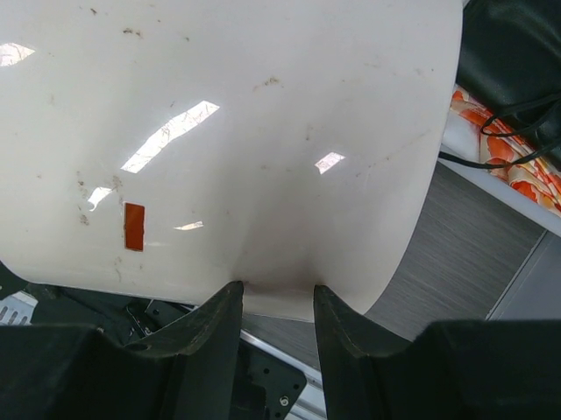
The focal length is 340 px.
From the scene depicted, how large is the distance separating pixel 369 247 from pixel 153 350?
93 mm

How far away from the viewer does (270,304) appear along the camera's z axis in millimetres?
152

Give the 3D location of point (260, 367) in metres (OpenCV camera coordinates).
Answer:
(-0.025, 0.187, 0.403)

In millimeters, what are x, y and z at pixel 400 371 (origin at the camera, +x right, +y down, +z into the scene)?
(17, 23, 48)

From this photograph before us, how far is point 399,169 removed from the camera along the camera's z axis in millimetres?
131

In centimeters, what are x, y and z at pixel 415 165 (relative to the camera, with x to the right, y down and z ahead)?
(5.2, -1.7, 13.2)

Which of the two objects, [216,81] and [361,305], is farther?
[361,305]

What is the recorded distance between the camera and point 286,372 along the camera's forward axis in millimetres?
408

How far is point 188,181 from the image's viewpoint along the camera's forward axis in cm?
12.5

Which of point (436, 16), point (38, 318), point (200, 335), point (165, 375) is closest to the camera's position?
point (165, 375)

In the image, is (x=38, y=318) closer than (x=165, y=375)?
No

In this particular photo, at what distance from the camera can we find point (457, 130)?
0.30 metres

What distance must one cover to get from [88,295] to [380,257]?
0.35 m

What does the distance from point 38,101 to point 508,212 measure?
45.8cm

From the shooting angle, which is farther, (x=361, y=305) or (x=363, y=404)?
(x=361, y=305)

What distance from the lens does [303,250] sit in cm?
14.0

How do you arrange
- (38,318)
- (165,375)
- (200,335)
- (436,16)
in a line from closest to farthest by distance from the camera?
(165,375), (200,335), (436,16), (38,318)

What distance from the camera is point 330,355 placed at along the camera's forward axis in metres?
0.10

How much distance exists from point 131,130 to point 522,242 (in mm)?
463

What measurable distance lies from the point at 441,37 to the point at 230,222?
101 millimetres

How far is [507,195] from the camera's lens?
0.954 feet

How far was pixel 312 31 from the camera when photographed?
0.11m

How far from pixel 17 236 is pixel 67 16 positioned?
8.2cm
